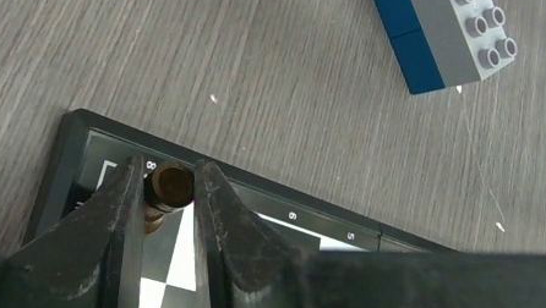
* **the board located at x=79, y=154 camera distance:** 16 cm
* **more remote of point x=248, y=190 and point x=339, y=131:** point x=339, y=131
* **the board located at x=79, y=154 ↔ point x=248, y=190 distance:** 7 cm
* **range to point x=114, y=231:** 9 cm
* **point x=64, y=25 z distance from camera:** 18 cm
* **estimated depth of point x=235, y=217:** 10 cm
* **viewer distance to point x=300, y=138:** 24 cm
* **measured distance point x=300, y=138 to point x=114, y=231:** 16 cm
